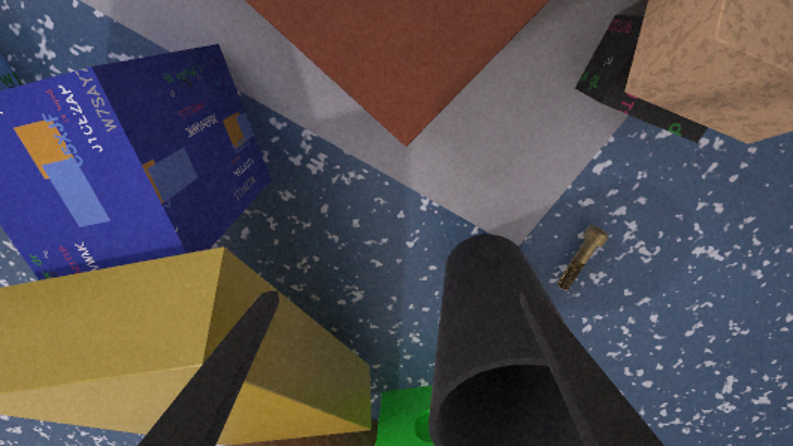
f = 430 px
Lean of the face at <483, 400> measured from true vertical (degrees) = 6°
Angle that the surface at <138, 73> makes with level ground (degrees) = 90°
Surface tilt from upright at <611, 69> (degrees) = 1°
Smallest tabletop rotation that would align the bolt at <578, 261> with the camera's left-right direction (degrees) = 70°
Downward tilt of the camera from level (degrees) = 62°
